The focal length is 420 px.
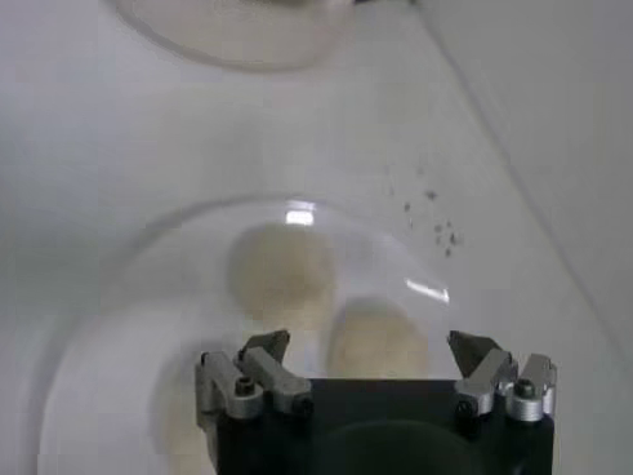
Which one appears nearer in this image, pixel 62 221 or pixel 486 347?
pixel 486 347

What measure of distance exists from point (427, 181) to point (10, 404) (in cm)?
37.7

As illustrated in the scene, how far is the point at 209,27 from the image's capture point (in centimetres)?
41.4

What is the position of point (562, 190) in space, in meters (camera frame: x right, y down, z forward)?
(0.302, -0.058, 0.492)

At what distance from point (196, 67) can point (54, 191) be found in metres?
0.163

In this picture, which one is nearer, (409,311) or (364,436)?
(364,436)

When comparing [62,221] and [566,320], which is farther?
[566,320]

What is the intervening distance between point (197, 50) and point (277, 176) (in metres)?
0.143

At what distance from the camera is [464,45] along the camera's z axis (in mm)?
530

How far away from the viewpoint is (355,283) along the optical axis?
0.363 meters

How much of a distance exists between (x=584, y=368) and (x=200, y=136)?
43.8 centimetres

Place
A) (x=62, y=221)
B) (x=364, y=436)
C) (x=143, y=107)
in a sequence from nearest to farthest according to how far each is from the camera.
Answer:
(x=364, y=436), (x=62, y=221), (x=143, y=107)

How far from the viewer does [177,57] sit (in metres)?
0.391

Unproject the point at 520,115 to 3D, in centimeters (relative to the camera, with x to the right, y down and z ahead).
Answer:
(26.0, -15.5, 51.8)

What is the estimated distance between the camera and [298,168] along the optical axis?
388 mm

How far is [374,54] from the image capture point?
47.3 cm

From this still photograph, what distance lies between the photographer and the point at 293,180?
380mm

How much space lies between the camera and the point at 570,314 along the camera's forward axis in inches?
16.90

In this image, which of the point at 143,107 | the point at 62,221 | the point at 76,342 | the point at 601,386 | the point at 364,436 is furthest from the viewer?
the point at 601,386

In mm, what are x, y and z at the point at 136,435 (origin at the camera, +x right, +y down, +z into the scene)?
(-115, 126, 277)

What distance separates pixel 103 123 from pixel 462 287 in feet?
1.125

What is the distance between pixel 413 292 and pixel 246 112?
0.223m

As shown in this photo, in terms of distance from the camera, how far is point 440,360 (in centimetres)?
36.2
